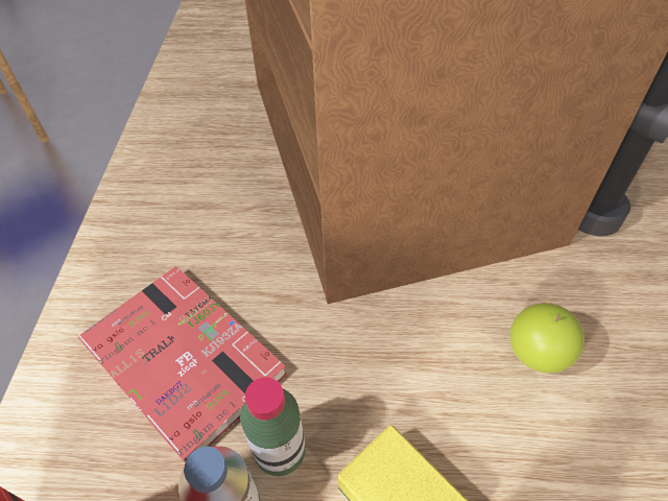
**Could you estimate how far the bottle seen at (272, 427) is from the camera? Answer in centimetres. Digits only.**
43.3

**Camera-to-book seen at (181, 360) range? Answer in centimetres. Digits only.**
56.4

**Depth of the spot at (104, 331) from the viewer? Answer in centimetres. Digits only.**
58.7

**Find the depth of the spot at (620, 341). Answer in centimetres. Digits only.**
58.9

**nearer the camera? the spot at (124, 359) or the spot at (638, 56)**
spot at (638, 56)

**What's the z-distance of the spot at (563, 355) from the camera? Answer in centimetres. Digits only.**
52.4

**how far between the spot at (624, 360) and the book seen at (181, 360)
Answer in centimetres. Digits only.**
46.6

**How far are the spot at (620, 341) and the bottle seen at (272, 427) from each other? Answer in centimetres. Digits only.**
39.3

